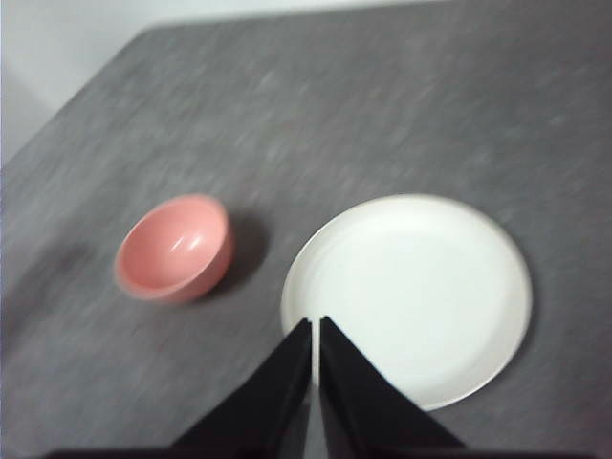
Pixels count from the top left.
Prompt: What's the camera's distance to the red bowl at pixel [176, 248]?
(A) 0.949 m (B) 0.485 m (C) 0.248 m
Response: B

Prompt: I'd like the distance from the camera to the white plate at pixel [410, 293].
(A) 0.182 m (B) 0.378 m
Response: B

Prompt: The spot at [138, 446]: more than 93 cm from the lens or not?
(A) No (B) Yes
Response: A

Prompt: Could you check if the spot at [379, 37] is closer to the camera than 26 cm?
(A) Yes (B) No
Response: B

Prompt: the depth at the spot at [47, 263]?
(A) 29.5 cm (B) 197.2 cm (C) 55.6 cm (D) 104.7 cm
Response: C

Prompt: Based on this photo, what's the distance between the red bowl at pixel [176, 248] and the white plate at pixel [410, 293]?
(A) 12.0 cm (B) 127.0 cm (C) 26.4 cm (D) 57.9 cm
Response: C

